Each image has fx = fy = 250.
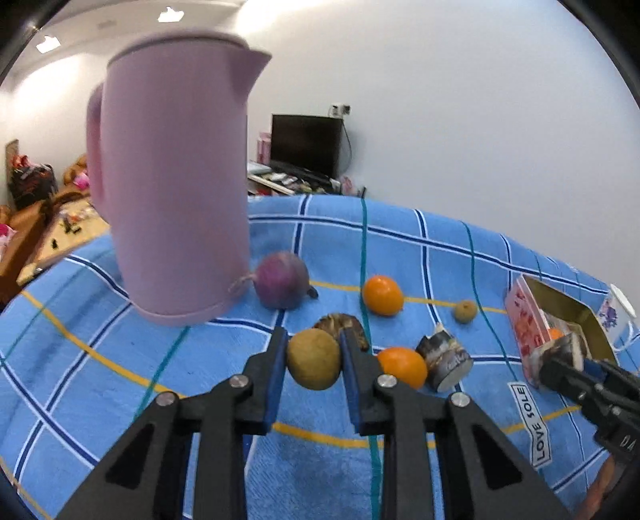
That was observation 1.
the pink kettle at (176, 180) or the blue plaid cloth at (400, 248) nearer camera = pink kettle
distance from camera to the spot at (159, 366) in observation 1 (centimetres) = 15
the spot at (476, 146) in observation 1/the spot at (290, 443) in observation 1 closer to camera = spot at (290, 443) in observation 1
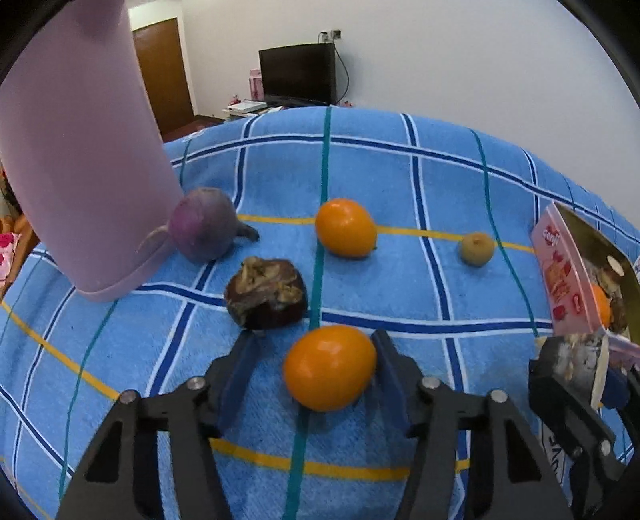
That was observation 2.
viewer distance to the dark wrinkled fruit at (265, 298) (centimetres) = 11
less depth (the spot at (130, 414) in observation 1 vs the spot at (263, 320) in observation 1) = spot at (130, 414) in observation 1
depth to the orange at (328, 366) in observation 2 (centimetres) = 9
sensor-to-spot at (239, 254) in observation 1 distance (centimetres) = 20
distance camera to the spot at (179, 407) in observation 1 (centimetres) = 7
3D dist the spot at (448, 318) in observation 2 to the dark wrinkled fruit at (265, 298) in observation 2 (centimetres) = 11
